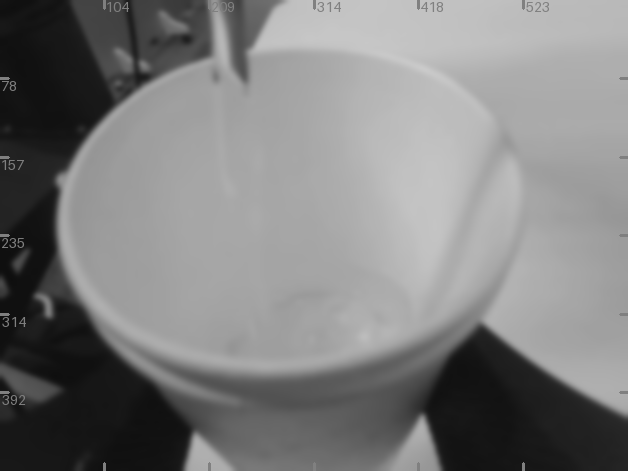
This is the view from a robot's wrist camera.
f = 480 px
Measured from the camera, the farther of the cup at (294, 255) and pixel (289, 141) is the cup at (294, 255).
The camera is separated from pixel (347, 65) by 10.6 cm.
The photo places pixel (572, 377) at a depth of 23.4 cm.
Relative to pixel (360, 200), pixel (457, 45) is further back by 39.3 cm.
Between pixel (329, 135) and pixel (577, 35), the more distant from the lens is pixel (577, 35).
